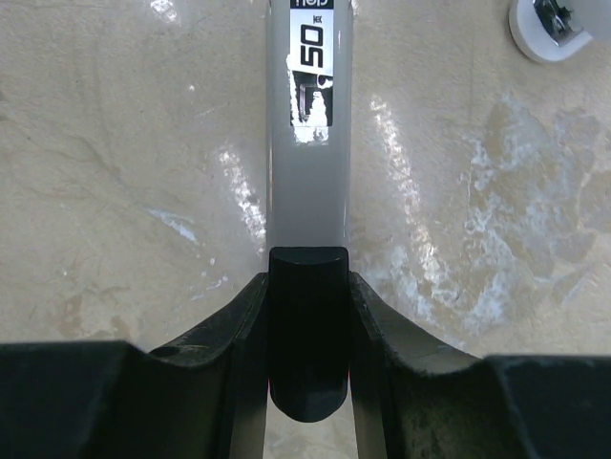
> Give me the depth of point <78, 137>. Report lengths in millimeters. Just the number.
158
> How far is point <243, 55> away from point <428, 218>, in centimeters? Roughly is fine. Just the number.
10
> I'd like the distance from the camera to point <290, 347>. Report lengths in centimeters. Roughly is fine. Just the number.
12
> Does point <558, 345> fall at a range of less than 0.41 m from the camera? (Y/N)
Y.
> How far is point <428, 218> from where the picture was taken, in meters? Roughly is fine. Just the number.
0.16
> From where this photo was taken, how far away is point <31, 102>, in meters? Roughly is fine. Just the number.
0.15
